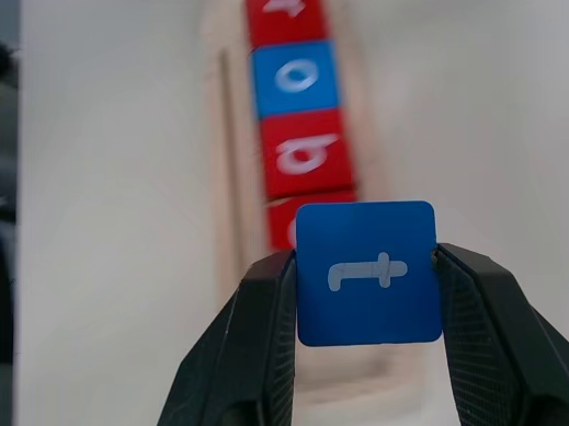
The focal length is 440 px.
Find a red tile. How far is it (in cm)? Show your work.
Pixel: (283, 12)
Edge pixels: (248, 18), (321, 8)
Apparent size = √((321 - 248)² + (18 - 8)²) = 74 px
Real size ≈ 3.2 cm
Depth = focal length × real size / apparent size = 440 × 3.2 / 74 = 19.0 cm
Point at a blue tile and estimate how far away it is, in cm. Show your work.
Pixel: (293, 75)
Edge pixels: (255, 83), (334, 72)
Apparent size = √((334 - 255)² + (83 - 72)²) = 80 px
Real size ≈ 3.2 cm
Depth = focal length × real size / apparent size = 440 × 3.2 / 80 = 17.6 cm
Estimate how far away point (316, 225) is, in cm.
9.9
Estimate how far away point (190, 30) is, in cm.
19.2
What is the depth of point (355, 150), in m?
0.165
